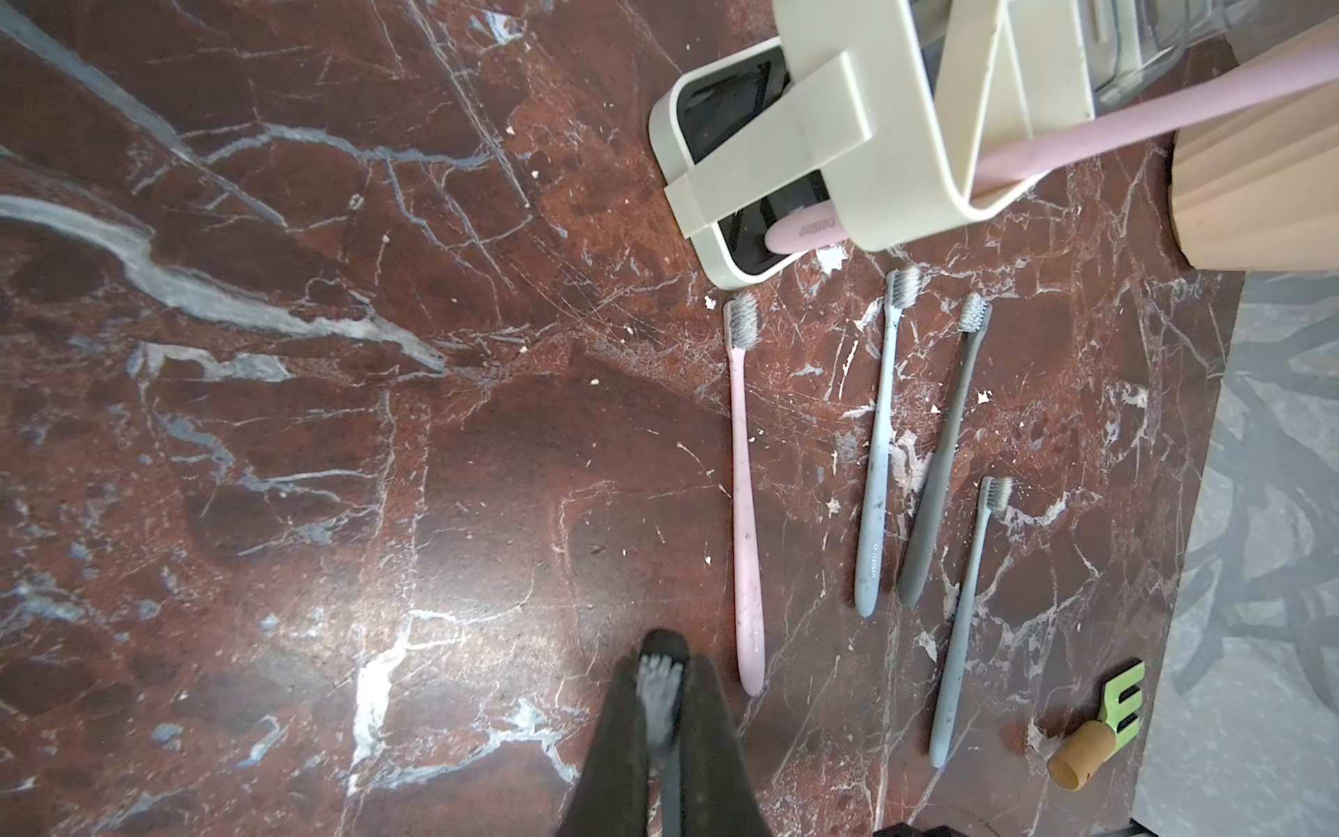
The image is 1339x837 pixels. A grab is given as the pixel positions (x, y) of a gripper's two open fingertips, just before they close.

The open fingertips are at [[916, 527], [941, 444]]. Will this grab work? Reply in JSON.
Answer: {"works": false, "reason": "too_narrow"}

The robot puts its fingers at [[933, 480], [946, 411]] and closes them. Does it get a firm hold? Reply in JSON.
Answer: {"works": false, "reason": "too_narrow"}

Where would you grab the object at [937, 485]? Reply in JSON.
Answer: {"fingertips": [[919, 437], [958, 454]]}

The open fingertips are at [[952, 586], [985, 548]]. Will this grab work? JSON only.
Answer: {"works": false, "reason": "slips"}

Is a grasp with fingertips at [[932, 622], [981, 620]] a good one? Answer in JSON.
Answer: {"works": true}

